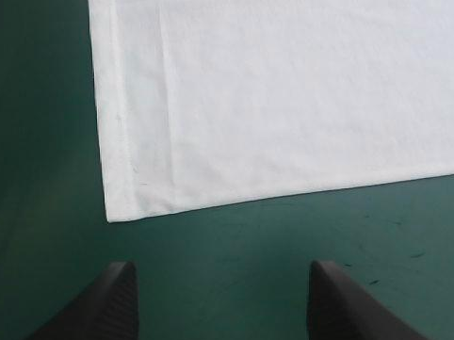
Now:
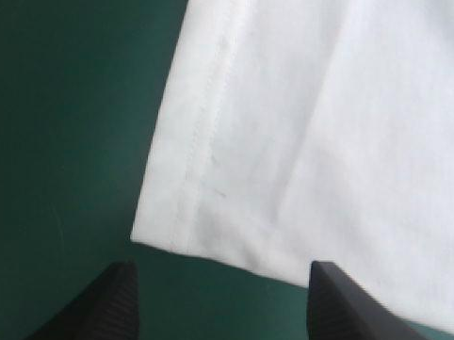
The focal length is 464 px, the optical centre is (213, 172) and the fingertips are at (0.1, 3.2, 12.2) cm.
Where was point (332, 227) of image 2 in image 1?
[200, 174]
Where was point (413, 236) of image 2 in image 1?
[237, 161]
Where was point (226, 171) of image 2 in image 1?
[142, 173]
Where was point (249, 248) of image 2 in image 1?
[166, 202]
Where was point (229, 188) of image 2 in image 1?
[147, 180]
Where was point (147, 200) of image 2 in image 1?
[109, 201]
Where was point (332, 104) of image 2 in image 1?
[176, 121]
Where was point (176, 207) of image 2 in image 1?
[125, 198]
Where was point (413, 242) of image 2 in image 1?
[238, 163]
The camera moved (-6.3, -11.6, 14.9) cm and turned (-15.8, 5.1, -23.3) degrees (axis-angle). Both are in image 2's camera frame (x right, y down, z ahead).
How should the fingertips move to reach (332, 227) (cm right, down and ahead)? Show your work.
Match in image 1: (200, 174)
Lens distortion: small
With the camera's turn undone = (200, 174) rotated by (15.8, -5.1, 23.3) degrees = (185, 32)
Parallax in y = 32 − 227 = -195 px
Pixels from centre = 32 − 172 = -140 px
Depth = (focal length × move down − pixels from centre × move ahead) ÷ parallax = (464 × (-11.6) − (-140) × 14.9) ÷ (-195) = (-5382.4 − (-2086)) ÷ (-195) = -3296.4 ÷ (-195) = 16.9 cm
Right of the camera = (x − centre x) × depth ÷ focal length = (332 − 213) × 16.9 ÷ 464 = 4.3 cm
Down from the camera = (y − centre y) × depth ÷ focal length = (227 − 172) × 16.9 ÷ 464 = 2.0 cm
From the fingertips = (right, down, depth) − fingertips = (4.3, 2.0, 16.9) − (0.1, 3.2, 12.2) = (4.2, -1.2, 4.7) cm
Between the fingers? no
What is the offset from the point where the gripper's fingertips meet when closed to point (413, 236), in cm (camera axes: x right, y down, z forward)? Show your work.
Match in image 1: (237, 161)
Lens distortion: small
With the camera's turn undone = (237, 161) rotated by (15.8, -5.1, 23.3) degrees = (226, 35)
Parallax in y = 35 − 236 = -201 px
Pixels from centre = 35 − 172 = -137 px
Depth = (focal length × move down − pixels from centre × move ahead) ÷ parallax = (464 × (-11.6) − (-137) × 14.9) ÷ (-201) = (-5382.4 − (-2041.3)) ÷ (-201) = -3341.1 ÷ (-201) = 16.6 cm
Right of the camera = (x − centre x) × depth ÷ focal length = (413 − 213) × 16.6 ÷ 464 = 7.2 cm
Down from the camera = (y − centre y) × depth ÷ focal length = (236 − 172) × 16.6 ÷ 464 = 2.3 cm
From the fingertips = (right, down, depth) − fingertips = (7.2, 2.3, 16.6) − (0.1, 3.2, 12.2) = (7.1, -0.9, 4.4) cm
Between the fingers? no
